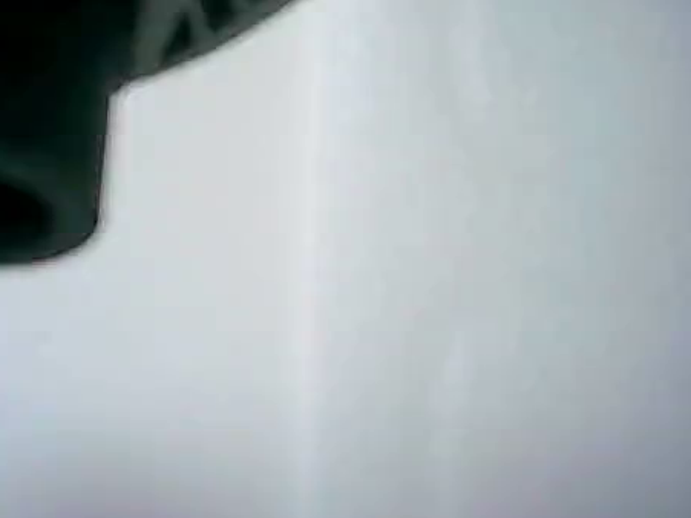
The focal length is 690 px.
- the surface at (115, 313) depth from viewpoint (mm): 199
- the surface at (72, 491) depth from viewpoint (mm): 213
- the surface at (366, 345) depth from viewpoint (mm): 205
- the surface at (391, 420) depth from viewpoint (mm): 212
